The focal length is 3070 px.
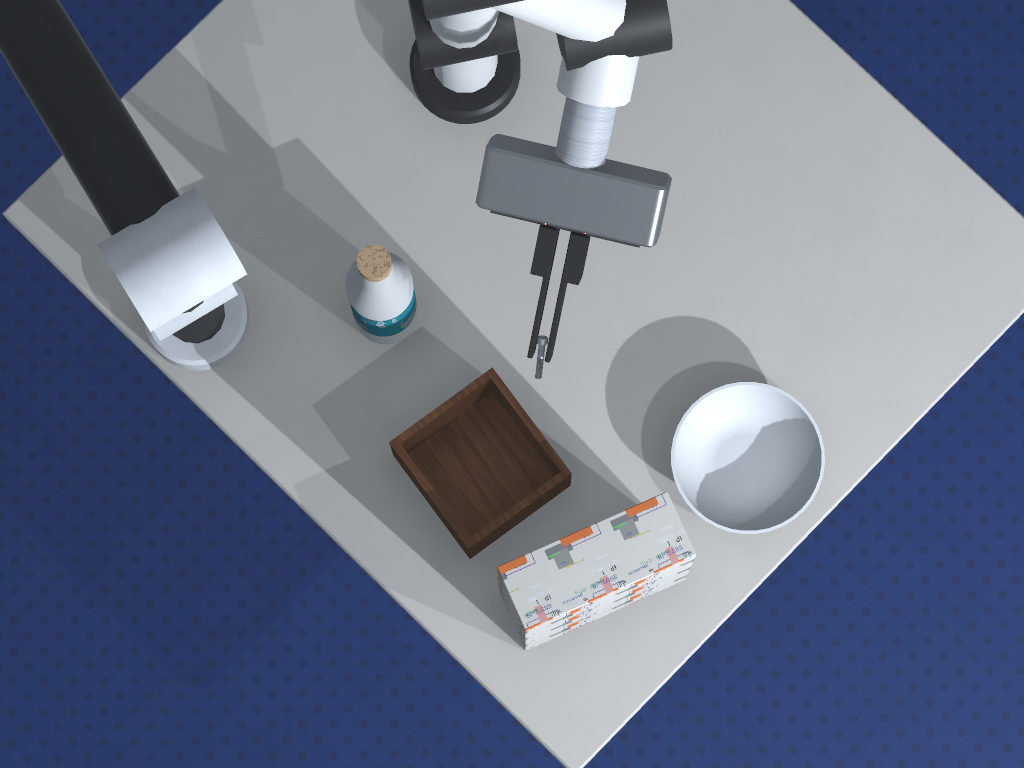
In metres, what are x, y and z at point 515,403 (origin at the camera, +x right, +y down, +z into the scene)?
(0.003, 0.018, 2.790)

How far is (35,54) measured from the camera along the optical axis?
2237 millimetres

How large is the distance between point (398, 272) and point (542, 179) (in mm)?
238

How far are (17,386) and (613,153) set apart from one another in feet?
3.056

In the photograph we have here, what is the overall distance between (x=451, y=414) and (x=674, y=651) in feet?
0.984

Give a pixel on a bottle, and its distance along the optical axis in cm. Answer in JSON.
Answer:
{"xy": [381, 295], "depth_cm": 271.6}

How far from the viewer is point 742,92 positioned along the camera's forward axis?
292.2 cm

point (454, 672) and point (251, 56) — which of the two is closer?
point (251, 56)

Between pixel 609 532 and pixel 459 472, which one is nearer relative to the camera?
pixel 609 532

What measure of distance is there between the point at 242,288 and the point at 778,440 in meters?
0.523

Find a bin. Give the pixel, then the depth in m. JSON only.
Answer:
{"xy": [481, 463], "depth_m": 2.859}

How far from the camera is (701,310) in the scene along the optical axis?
9.468ft

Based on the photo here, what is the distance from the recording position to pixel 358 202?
9.532ft

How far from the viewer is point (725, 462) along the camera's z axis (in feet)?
9.373

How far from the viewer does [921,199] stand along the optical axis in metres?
2.903

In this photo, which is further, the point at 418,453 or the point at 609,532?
the point at 418,453

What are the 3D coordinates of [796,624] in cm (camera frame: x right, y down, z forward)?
(32.2, 27.2, 347.5)

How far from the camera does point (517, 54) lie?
2.895 m

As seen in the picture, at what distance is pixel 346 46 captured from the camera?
2.932 m
